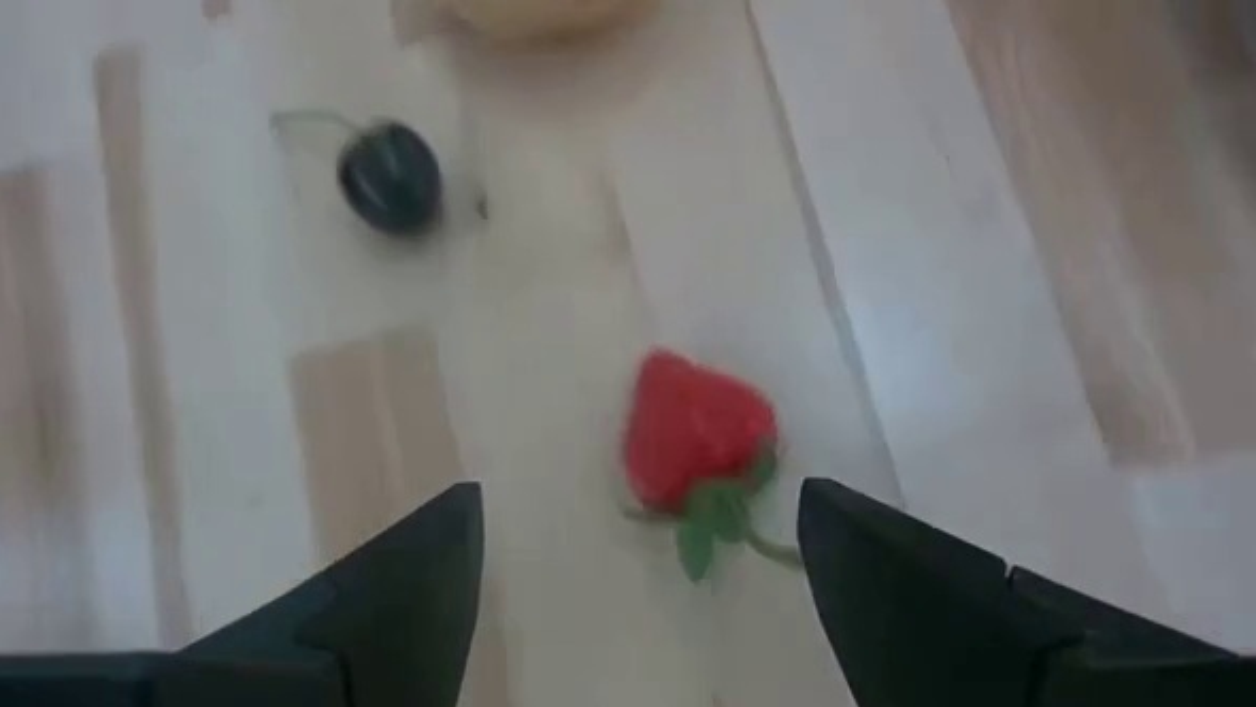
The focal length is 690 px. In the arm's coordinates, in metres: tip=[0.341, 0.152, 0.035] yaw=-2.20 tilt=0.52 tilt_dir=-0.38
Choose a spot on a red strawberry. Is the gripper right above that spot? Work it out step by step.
Red strawberry: pixel (699, 433)
Going straight down, the gripper lands at: (650, 503)
Error right in the picture ≈ 0.009 m
Error up in the picture ≈ 0.013 m
Picture right, in the arm's axes = (cos(yaw), sin(yaw)) = (cos(-2.20), sin(-2.20)) = (-0.589, -0.808)
Picture up, in the arm's axes = (-sin(yaw), cos(yaw)) = (0.808, -0.589)
Move = error right * picture right + error up * picture up = 0.009 * (-0.589, -0.808) + 0.013 * (0.808, -0.589) = (0.005, -0.015) m
Target = tip + move = (0.341, 0.152) + (0.005, -0.015) = (0.346, 0.137) m
Distance to move = sqrt(0.005^2 + (-0.015)^2) = 0.016 m
Lined up (within 0.02 m)? 0.016 < 0.02, so yes
